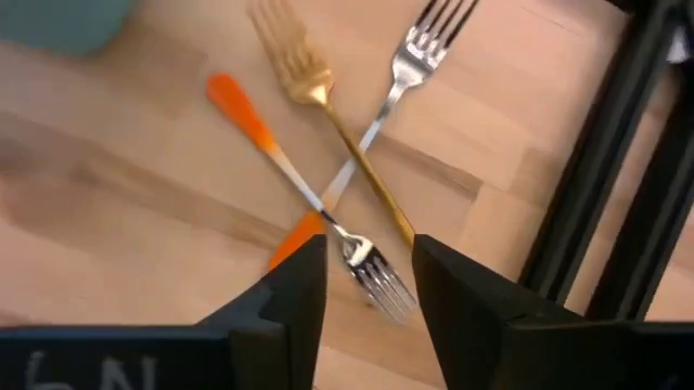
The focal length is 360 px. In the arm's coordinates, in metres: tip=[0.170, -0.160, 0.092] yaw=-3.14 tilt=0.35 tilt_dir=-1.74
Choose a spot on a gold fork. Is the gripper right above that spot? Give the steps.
Gold fork: at (311, 83)
Spot straight below the gripper: (351, 220)
Error right in the image ≈ -0.024 m
Error up in the image ≈ 0.081 m
Image right, in the arm's axes = (cos(yaw), sin(yaw)) = (cos(-3.14), sin(-3.14)) = (-1.000, -0.002)
Image up, in the arm's axes = (-sin(yaw), cos(yaw)) = (0.002, -1.000)
Move = error right · image right + error up · image up = -0.024 · (-1.000, -0.002) + 0.081 · (0.002, -1.000) = (0.024, -0.081) m
Goal = tip + move = (0.170, -0.160) + (0.024, -0.081) = (0.194, -0.241) m
Length of the move = √(0.024² + (-0.081)²) = 0.084 m
Lined up (within 0.02 m)? 0.084 ≥ 0.02, so no
